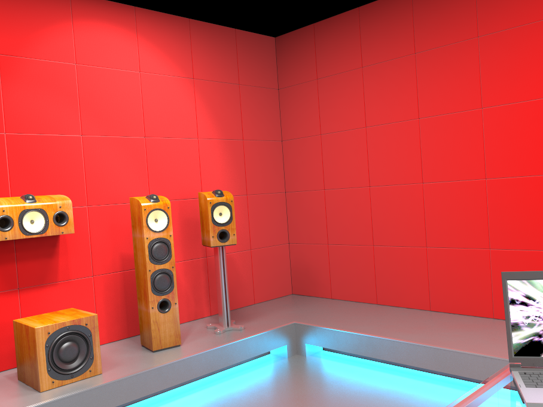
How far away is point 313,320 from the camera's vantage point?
4.10 metres

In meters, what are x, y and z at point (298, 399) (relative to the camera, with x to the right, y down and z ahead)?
(0.16, 1.18, 3.18)

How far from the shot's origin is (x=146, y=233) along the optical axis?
3.52 metres

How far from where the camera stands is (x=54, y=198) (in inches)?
135

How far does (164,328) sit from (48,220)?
1020 mm

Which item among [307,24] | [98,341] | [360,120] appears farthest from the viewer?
[307,24]

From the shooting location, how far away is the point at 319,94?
4.78 metres

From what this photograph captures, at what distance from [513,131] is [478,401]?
2.69m

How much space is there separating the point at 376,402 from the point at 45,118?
2.79 m

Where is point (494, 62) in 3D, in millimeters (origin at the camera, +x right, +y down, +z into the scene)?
(1536, -973, 3632)

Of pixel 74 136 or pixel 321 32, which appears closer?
pixel 74 136

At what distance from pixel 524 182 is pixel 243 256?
2.39 metres

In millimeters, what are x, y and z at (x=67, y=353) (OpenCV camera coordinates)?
(-1157, 852, 3026)

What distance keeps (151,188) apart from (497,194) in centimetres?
255

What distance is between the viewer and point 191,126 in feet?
14.5

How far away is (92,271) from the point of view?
380cm

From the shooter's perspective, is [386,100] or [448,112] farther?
[386,100]

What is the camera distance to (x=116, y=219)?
3.94 meters

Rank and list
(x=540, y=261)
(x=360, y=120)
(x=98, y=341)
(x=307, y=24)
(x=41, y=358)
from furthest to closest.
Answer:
(x=307, y=24), (x=360, y=120), (x=540, y=261), (x=98, y=341), (x=41, y=358)

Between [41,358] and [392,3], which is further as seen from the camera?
[392,3]

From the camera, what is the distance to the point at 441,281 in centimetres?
402

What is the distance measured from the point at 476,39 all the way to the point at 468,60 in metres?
0.15

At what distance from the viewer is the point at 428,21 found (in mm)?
3969
